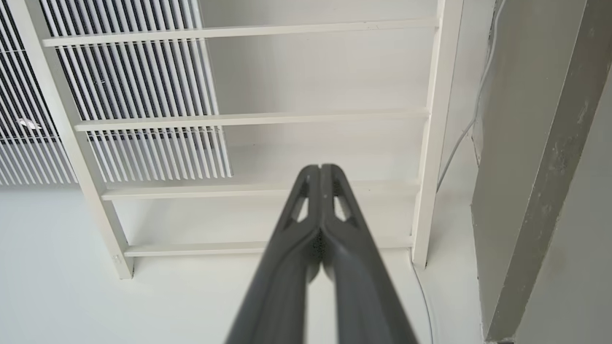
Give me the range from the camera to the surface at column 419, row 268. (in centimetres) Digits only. 101.6
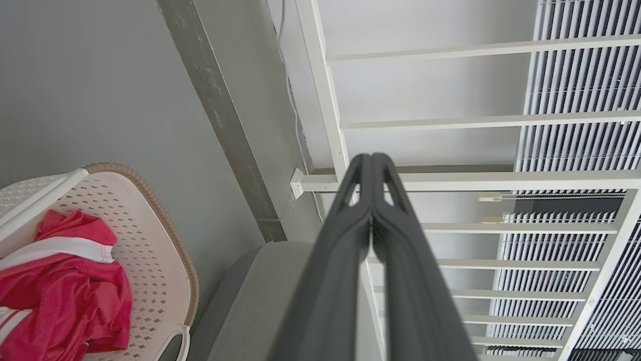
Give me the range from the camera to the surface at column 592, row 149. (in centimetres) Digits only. 81.3
